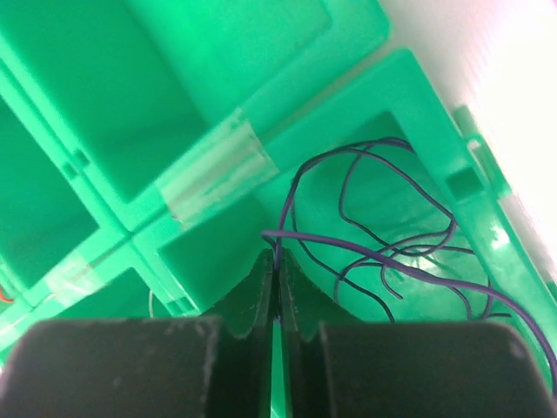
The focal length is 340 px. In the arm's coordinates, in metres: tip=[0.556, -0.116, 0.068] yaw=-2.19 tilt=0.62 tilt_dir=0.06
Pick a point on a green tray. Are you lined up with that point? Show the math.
Green tray: pixel (418, 87)
Going straight down, the gripper lands at: (312, 213)
Error right in the picture ≈ 0.049 m
Error up in the picture ≈ 0.071 m
Picture right, in the arm's axes = (cos(yaw), sin(yaw)) = (cos(-2.19), sin(-2.19)) = (-0.580, -0.814)
Picture up, in the arm's axes = (-sin(yaw), cos(yaw)) = (0.814, -0.580)
Move = error right * picture right + error up * picture up = 0.049 * (-0.580, -0.814) + 0.071 * (0.814, -0.580) = (0.029, -0.081) m
Target = tip + move = (0.556, -0.116) + (0.029, -0.081) = (0.585, -0.197) m
Distance to move = sqrt(0.029^2 + (-0.081)^2) = 0.086 m
Lined up (within 0.02 m)? 0.086 >= 0.02, so no
